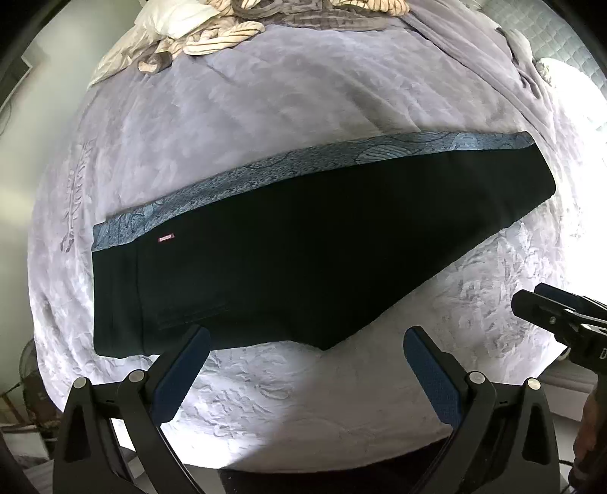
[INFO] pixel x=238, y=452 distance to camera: 7.3 inches
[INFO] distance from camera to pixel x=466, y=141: 10.6 inches
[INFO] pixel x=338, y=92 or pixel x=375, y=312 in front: Pixel x=375, y=312
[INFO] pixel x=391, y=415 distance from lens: 7.8 inches
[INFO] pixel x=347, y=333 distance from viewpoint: 8.5 inches
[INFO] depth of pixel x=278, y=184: 9.8 inches
